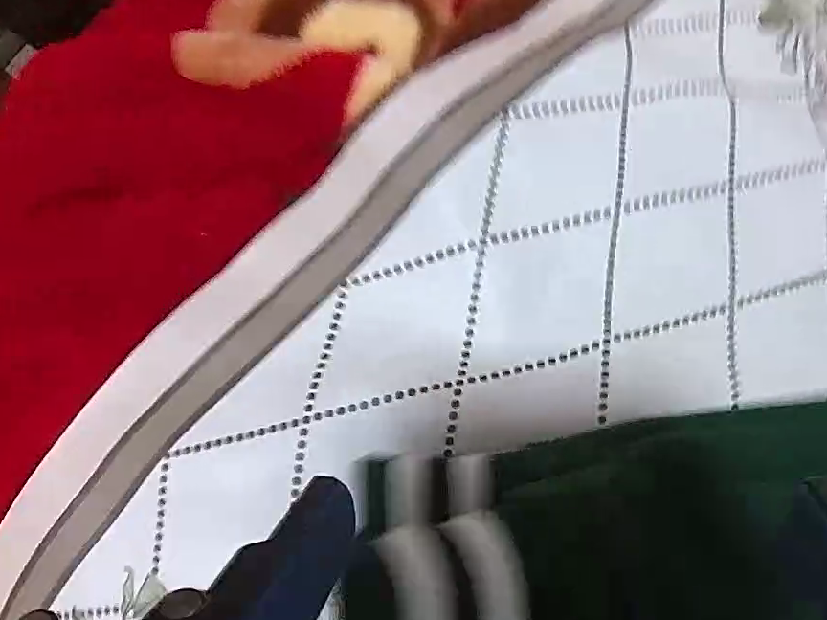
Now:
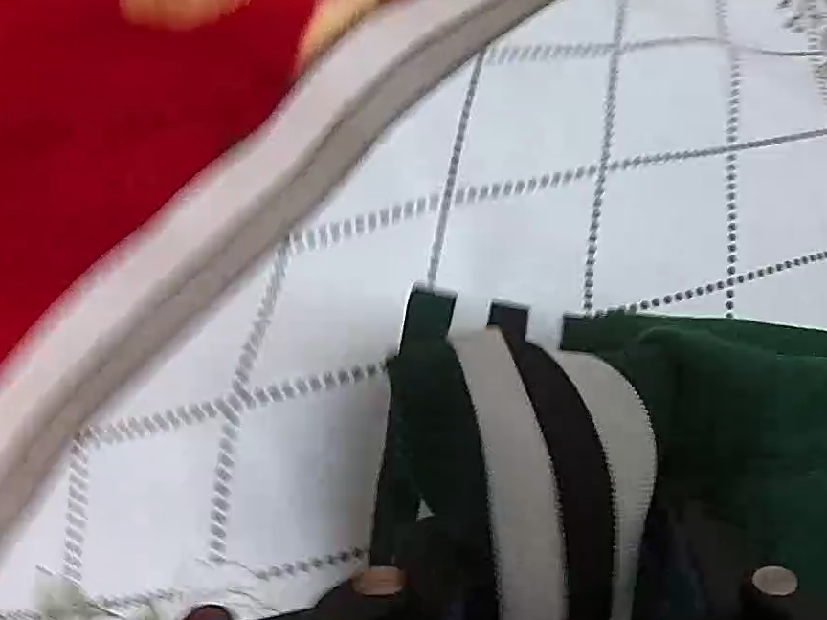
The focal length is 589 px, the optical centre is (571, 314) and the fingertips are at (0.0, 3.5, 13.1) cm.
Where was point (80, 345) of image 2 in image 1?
[162, 376]
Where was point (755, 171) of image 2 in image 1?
[753, 203]
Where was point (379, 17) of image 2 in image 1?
[415, 81]
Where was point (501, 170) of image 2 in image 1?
[528, 215]
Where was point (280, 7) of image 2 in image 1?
[325, 66]
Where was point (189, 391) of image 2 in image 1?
[267, 413]
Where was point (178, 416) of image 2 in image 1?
[257, 434]
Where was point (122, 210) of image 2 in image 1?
[191, 258]
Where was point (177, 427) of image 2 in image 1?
[256, 443]
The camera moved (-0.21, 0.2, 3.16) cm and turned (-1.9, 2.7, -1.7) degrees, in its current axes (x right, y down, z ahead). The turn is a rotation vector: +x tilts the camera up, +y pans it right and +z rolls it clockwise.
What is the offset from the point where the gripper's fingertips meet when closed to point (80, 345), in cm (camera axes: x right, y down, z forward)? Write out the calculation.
Match in image 1: (162, 376)
Lens distortion: too large to triangulate
Depth ≈ 13.9 cm
Right of the camera ≈ -15.7 cm
Down from the camera ≈ 1.0 cm
Offset = (right, down, depth) − fingertips = (-15.7, 1.0, 13.9) − (0.0, 3.5, 13.1) = (-15.7, -2.5, 0.8) cm
Is that point where the fingertips would close? no
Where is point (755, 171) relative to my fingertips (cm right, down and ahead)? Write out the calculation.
Match in image 1: (753, 203)
Lens distortion: small
Corrected for the turn = (753, 203) rotated by (1.9, -2.7, 1.7) degrees = (728, 189)
Shift in x = 728 − 755 = -27 px
Pixels from centre = 728 − 571 = 157 px
Depth = (focal length × move right − pixels from centre × move ahead) / shift = (589 × (-0.21) − 157 × 3.16) / (-27) = (-123.69 − 496.12) / (-27) = -619.81 / (-27) = 23.0 cm
Right of the camera ≈ 7.6 cm
Down from the camera ≈ -5.9 cm
Offset = (right, down, depth) − fingertips = (7.6, -5.9, 23.0) − (0.0, 3.5, 13.1) = (7.6, -9.4, 9.9) cm
Is that point where the fingertips would close? no
